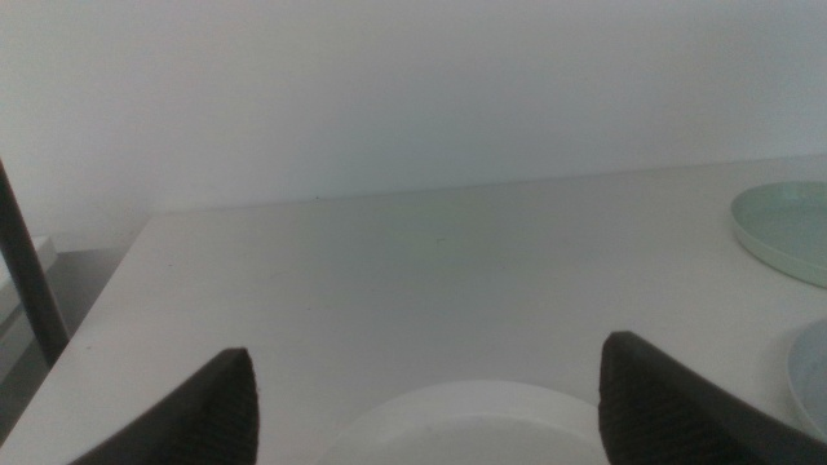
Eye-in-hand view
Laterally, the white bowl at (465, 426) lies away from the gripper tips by one inch right.
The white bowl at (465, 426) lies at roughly thirteen inches from the camera.
